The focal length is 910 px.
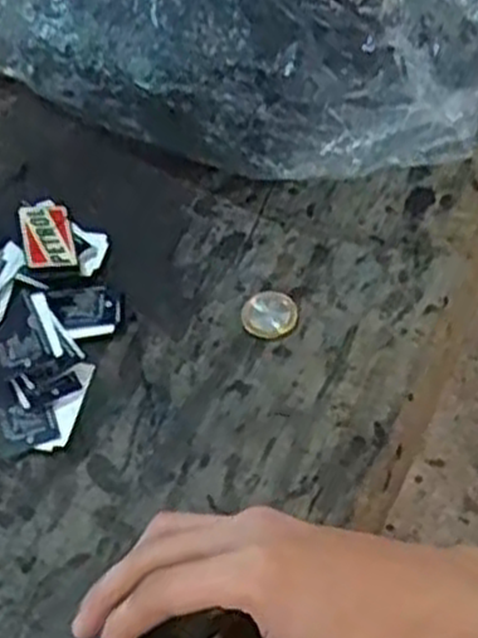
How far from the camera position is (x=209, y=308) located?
49.5 cm

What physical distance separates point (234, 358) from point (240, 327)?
1.9 centimetres

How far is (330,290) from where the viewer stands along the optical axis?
49.7 centimetres

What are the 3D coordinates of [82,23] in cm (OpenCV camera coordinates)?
(-8.4, -16.0, 53.1)

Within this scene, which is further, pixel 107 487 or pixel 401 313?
pixel 401 313

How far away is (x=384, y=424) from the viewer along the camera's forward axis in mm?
452

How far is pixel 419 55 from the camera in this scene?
46.5 centimetres

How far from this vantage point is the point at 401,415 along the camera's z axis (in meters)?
0.458

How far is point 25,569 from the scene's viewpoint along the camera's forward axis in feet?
1.374

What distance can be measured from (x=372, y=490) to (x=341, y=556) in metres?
0.100

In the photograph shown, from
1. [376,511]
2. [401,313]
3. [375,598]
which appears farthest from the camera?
[401,313]

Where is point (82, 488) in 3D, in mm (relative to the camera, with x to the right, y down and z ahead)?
(-75, 82, 441)

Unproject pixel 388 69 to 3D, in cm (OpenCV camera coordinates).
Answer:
(7.6, -12.4, 47.1)

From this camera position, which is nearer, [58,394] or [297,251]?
[58,394]

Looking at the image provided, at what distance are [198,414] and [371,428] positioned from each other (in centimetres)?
8.8

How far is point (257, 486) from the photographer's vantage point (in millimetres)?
435

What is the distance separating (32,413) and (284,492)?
13.3cm

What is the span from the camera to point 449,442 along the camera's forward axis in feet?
4.274

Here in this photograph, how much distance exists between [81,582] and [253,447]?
10.3cm

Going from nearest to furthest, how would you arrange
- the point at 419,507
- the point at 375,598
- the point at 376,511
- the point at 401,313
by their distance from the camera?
the point at 375,598
the point at 376,511
the point at 401,313
the point at 419,507

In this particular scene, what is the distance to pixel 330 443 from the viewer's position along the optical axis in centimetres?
44.2

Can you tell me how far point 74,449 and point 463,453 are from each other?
3.085 ft

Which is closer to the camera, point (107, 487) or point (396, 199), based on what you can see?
point (107, 487)
